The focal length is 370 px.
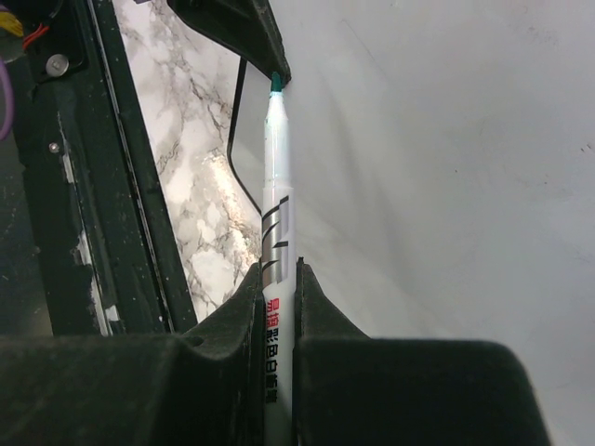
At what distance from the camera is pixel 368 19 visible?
5.44 inches

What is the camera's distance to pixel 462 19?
0.364 ft

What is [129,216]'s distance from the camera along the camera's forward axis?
39.7 centimetres

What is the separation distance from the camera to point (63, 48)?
0.43 metres

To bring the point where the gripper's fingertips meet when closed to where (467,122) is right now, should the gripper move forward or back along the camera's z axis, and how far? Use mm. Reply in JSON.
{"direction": "back", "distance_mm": 22}

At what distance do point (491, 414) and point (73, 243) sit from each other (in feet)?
1.49

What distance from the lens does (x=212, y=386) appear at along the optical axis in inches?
1.65

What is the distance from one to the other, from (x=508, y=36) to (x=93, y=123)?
1.451 feet

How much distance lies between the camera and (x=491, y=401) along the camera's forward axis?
0.100 feet

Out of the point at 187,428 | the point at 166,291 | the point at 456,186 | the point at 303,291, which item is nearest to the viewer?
the point at 187,428

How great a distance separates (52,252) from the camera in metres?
0.40

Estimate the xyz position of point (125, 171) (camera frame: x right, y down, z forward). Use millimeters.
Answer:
(-197, -60, 408)

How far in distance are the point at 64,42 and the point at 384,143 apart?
45.7 cm

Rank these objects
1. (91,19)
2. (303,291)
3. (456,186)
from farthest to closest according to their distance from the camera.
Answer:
(91,19), (456,186), (303,291)

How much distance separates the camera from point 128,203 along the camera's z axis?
40.0 cm

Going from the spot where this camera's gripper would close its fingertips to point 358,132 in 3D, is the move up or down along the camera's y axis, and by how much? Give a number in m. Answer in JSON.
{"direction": "up", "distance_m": 0.064}

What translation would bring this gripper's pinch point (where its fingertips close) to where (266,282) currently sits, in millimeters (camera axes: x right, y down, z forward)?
(-4, -2, -40)

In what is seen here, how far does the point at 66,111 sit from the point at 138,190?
140mm

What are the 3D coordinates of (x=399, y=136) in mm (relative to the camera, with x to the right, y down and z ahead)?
(43, -38, 157)

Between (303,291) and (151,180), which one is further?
(151,180)

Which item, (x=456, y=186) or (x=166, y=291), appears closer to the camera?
(x=456, y=186)

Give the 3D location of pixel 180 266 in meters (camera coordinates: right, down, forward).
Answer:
(-0.125, 0.043, 0.381)

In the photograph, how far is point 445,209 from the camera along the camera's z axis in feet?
0.51

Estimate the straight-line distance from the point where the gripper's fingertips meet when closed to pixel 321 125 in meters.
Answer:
0.09

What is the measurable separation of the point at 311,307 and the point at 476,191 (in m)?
0.08

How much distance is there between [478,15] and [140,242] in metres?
0.37

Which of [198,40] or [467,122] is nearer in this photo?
[467,122]
